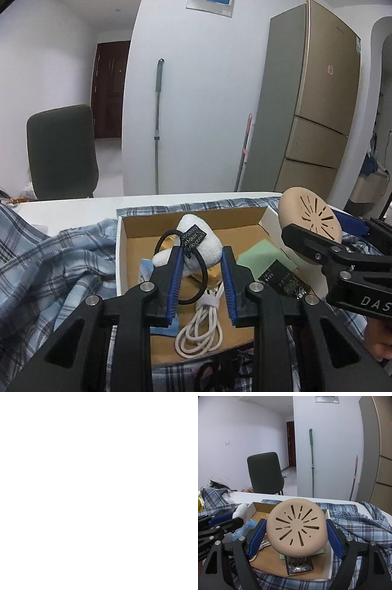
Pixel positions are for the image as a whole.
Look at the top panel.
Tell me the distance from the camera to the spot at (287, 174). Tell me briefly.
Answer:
About 38.8 in.
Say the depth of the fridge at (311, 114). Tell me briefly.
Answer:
It's 31.7 in away.
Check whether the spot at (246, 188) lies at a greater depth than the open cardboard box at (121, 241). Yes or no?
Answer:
Yes.
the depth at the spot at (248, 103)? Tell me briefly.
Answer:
Close to 47.7 in.
